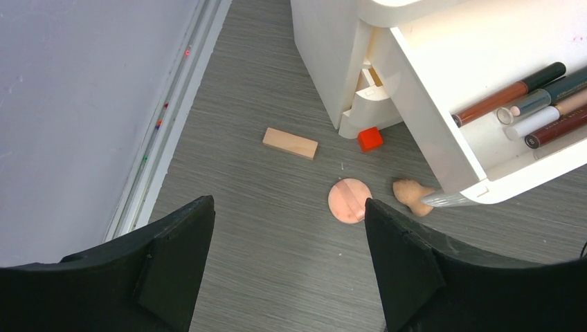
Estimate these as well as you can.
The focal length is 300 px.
Which horizontal direction in the image must a gripper holding the lip crayon near [553, 72] go to deliver it to the wooden block near [294, 144], left or right?
=> left
From the viewpoint of someone looking back toward the camera, is the small red cube near [369, 137] left of the lip crayon near [553, 72]?
=> no
Annotating this image, I draw a line starting at the gripper and ending at the small red cube near [369, 137]. Does it head right or left?
=> right
Would the lip crayon near [553, 72] need a longer hook than the wooden block near [294, 144] to pull it in to the camera?
=> no
